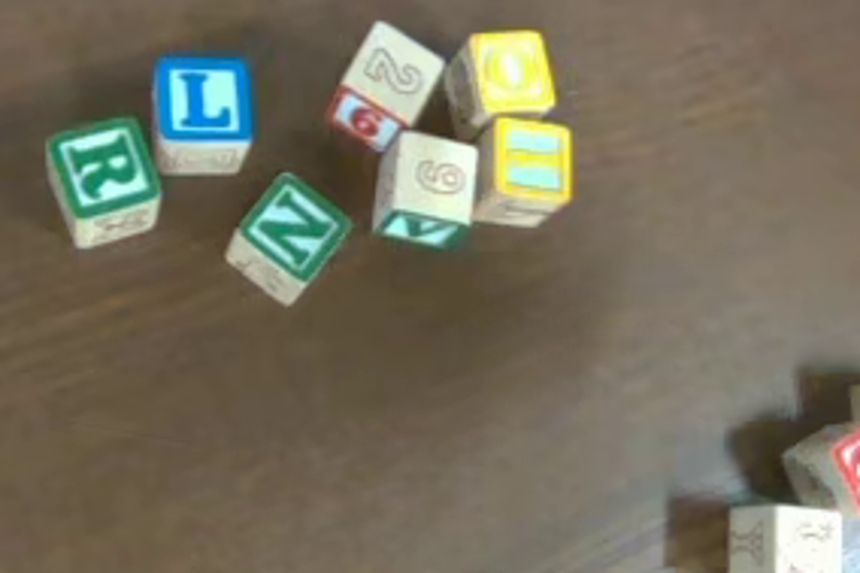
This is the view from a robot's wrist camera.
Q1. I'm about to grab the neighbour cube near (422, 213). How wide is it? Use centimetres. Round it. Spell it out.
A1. three centimetres

